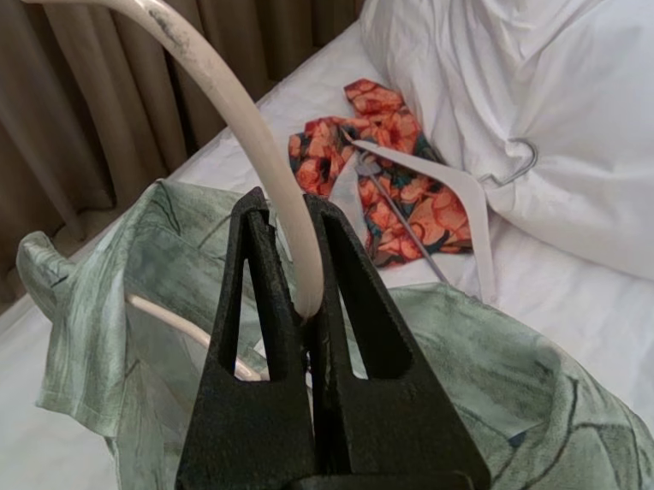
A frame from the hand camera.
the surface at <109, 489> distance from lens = 0.69 m
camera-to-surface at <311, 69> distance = 1.28 m
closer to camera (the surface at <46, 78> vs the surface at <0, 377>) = the surface at <0, 377>
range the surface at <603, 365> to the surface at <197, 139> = 1.43 m
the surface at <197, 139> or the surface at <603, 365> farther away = the surface at <197, 139>
